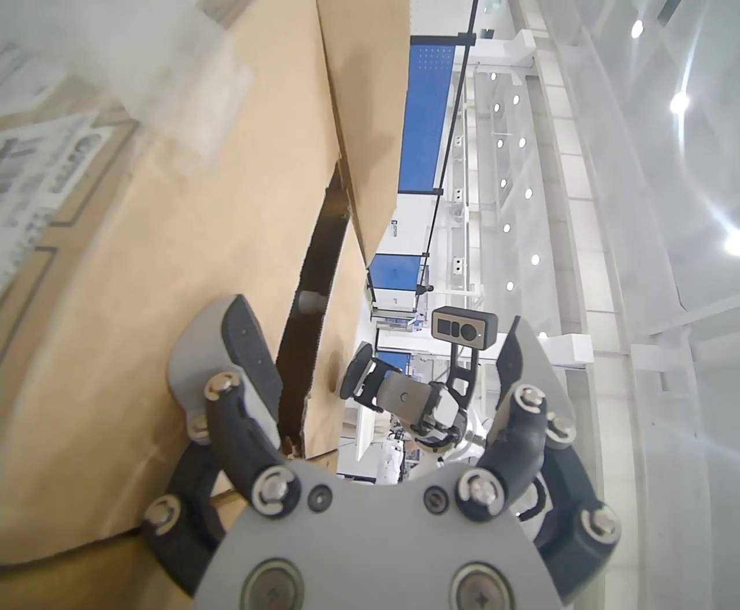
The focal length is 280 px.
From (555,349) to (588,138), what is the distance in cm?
457.6

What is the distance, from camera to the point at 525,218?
20.600ft

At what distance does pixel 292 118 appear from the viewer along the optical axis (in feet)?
0.46

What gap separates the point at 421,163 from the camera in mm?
2620

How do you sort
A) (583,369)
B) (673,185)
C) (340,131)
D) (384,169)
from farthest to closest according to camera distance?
1. (583,369)
2. (673,185)
3. (384,169)
4. (340,131)

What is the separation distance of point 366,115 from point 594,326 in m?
6.61

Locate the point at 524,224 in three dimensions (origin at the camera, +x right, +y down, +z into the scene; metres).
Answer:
(3.343, -1.826, 6.289)

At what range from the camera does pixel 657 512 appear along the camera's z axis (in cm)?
426.2

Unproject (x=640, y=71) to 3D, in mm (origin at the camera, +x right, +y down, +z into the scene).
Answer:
(4729, -4215, 4310)

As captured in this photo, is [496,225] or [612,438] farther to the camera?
[496,225]

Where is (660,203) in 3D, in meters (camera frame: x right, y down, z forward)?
(4.870, -1.743, 4.396)

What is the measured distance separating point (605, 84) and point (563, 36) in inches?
77.85

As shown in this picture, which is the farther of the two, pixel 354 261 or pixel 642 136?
pixel 642 136

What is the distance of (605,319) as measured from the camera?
207.40 inches

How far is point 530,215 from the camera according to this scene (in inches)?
244.80

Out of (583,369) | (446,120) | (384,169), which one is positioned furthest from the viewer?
(583,369)

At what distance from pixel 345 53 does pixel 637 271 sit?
6.88m

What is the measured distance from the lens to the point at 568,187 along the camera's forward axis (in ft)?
18.59

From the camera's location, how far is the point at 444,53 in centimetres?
176.5

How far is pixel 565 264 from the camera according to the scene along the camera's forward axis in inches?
228.11

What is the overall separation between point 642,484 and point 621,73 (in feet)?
25.64

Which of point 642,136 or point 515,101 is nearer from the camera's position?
point 642,136

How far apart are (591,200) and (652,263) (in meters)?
1.79
